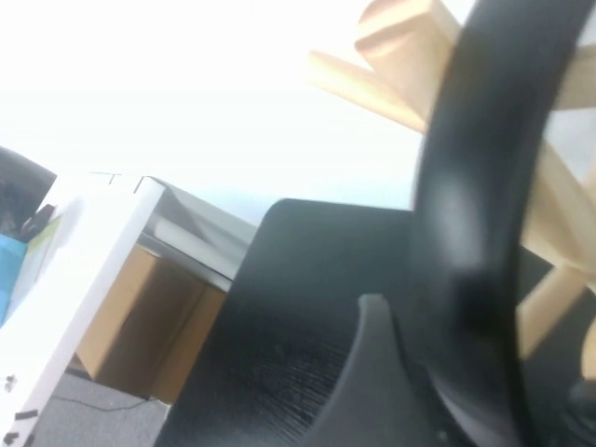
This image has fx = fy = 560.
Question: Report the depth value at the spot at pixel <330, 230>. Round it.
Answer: Depth: 0.7 m.

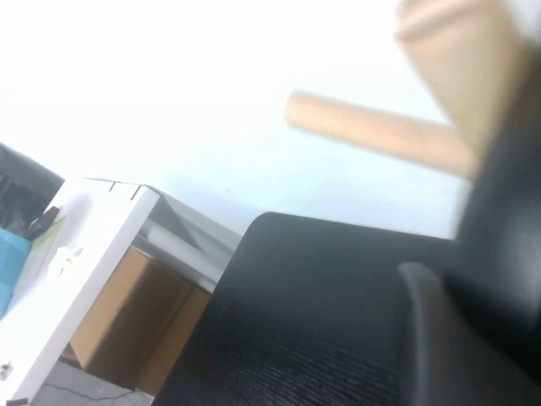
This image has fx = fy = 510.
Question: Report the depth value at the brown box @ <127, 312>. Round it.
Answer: Depth: 1.8 m.

